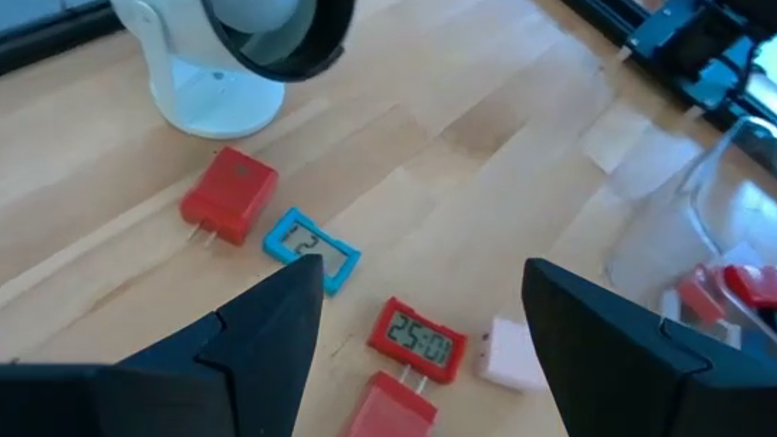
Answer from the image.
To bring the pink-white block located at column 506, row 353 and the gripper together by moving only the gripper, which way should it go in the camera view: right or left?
right

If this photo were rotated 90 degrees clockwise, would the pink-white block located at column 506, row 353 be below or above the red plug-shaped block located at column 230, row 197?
below

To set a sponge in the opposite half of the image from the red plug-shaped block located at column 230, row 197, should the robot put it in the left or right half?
right

